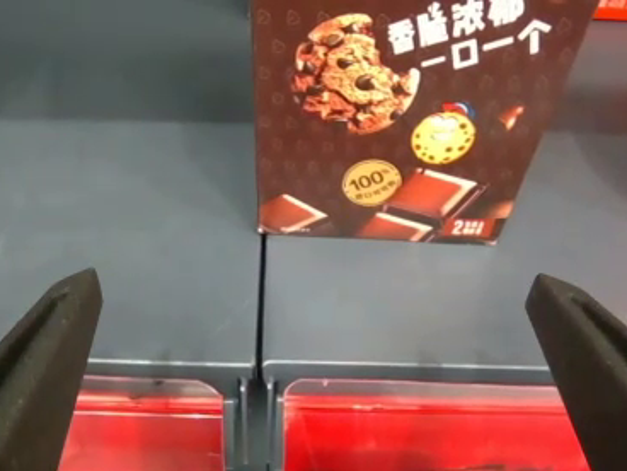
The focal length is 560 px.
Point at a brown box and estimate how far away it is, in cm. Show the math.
Location: (408, 87)
Endpoints: (256, 122), (549, 122)
Apparent size = 549 - 256 = 293 px
Actual size ~ 9.4 cm
Depth = focal length * actual size / apparent size = 560 * 9.4 / 293 = 18.0 cm
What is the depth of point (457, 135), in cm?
18.1
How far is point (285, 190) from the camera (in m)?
0.201
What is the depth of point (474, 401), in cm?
17.4
